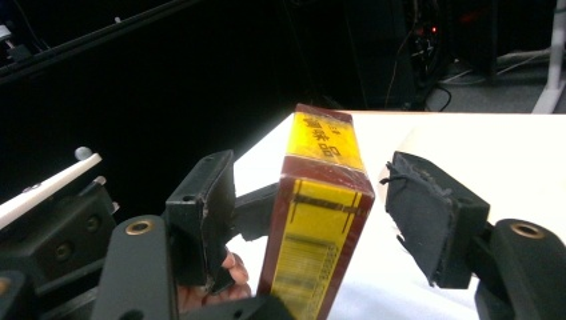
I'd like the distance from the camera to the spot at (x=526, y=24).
The camera is 59.7 in from the spot at (x=526, y=24).

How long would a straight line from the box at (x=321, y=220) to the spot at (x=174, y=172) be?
I get 44.7 in.

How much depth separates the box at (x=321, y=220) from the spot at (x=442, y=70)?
Roughly 73.3 in.

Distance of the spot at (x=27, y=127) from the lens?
It's roughly 32.6 in from the lens.

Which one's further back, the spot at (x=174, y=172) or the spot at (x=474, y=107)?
Looks like the spot at (x=474, y=107).

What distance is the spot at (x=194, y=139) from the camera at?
46.0 in.

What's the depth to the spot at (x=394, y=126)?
Approximately 20.6 in.

